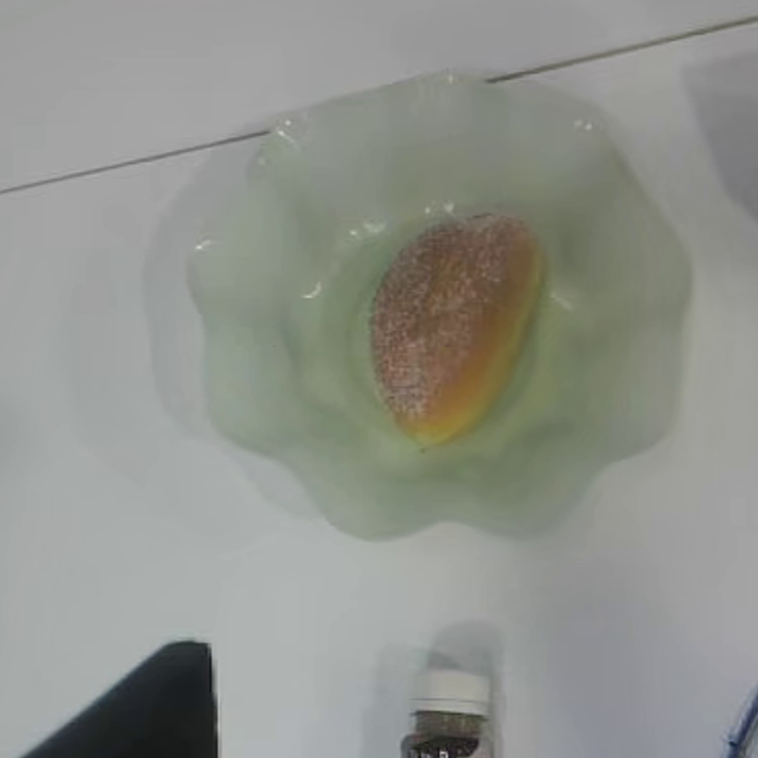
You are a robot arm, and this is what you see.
The gap from the gripper tips to the bread is around thirty-two centimetres.
Aiming the end effector at the pen near (746, 756) requires, in the camera image, a move down.
The pen near (746, 756) is positioned to the gripper's right.
Depth-wise, along the approach, the pen near (746, 756) lies in front of the fingers by twenty-seven centimetres.
